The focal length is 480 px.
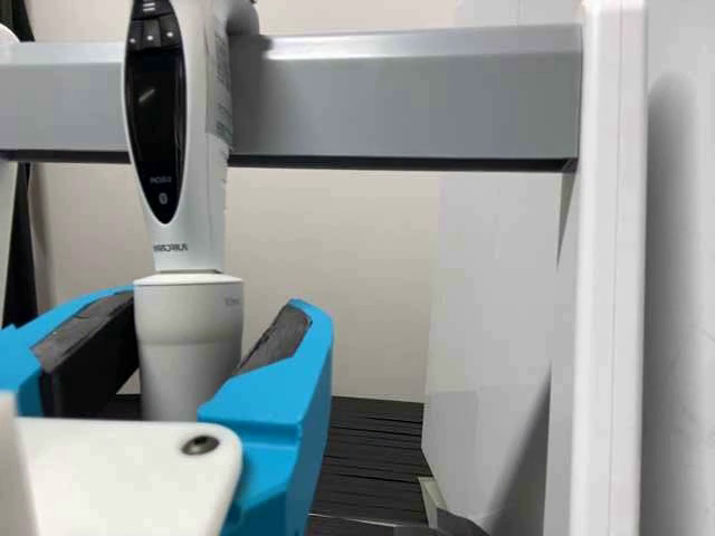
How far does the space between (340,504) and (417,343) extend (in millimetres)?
405

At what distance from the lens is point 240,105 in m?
0.19

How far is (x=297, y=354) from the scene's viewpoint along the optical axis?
0.10 m

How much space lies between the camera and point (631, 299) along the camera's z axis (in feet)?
0.52

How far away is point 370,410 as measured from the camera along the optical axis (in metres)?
0.69

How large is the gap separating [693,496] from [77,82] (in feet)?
0.93

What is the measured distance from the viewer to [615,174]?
0.16m

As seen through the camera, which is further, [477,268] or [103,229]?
[103,229]

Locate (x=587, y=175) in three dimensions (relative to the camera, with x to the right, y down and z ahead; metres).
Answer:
(0.078, -0.031, 0.166)

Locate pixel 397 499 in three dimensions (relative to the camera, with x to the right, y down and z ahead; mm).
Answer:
(40, 234, 497)

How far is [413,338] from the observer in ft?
2.82

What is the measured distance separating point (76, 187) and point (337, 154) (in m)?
0.92

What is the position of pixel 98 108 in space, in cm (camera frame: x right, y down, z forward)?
(-10.7, -6.6, 20.4)

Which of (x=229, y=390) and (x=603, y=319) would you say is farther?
(x=603, y=319)

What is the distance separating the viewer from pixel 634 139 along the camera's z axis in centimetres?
16.2

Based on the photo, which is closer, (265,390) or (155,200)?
(265,390)

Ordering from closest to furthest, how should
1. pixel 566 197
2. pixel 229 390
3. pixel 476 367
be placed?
pixel 229 390, pixel 566 197, pixel 476 367

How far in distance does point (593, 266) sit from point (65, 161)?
217 millimetres

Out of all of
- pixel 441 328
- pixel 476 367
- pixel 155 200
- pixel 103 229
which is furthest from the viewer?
pixel 103 229

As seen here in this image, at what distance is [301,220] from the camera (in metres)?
0.86

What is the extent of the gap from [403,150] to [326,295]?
706 millimetres

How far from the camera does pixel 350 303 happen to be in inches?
34.29

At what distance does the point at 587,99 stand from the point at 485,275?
0.20m
